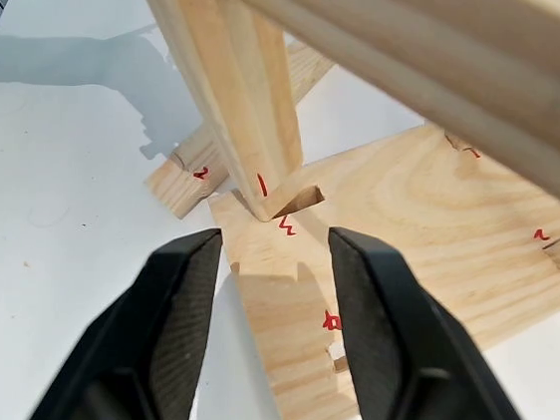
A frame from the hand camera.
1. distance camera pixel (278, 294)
Seen from the camera, pixel (278, 294) lies at a depth of 6.3 inches.
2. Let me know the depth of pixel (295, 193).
From the viewpoint of this photo, pixel (295, 193) is 7.3 inches away.
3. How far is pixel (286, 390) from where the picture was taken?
Pixel (286, 390) has a depth from the camera of 5.6 inches.
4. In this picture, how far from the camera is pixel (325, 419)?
From the look of it, pixel (325, 419) is 5.4 inches from the camera.
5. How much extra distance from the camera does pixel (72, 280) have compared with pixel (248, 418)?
The distance from the camera to pixel (72, 280) exceeds that to pixel (248, 418) by 1.3 inches.
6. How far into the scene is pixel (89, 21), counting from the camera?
The distance between the camera and pixel (89, 21) comes out to 12.5 inches.
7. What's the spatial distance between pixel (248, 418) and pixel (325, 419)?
From pixel (248, 418) to pixel (325, 419) it is 1.6 inches.
